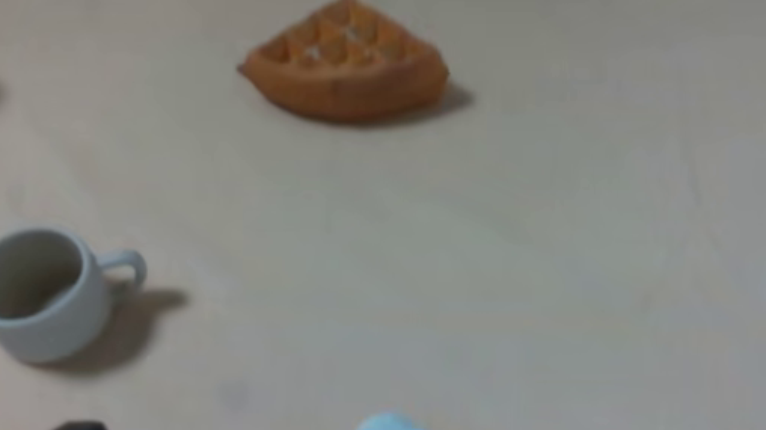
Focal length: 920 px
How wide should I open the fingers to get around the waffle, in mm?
roughly 81 mm
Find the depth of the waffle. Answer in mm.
roughly 489 mm
